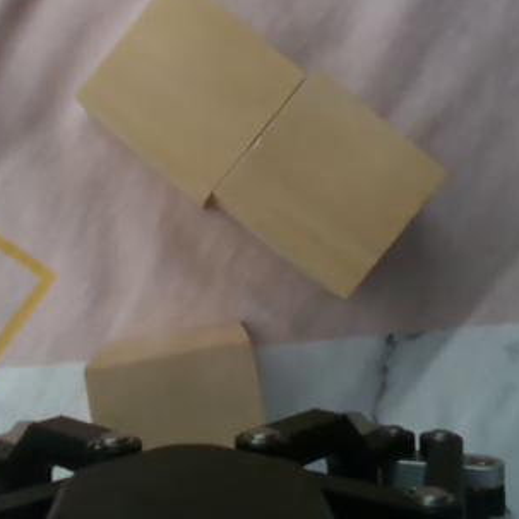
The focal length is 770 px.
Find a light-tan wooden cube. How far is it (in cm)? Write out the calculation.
Location: (172, 382)
Edges: (89, 406), (257, 380)
Span in the image = √((257 − 89)² + (406 − 380)²) = 170 px
Physical span ≈ 5.8 cm
Depth = focal length × physical span / span in the image = 770 × 5.8 / 170 = 26.3 cm
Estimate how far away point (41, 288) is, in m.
0.326
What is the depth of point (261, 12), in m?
0.333
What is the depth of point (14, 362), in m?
0.324
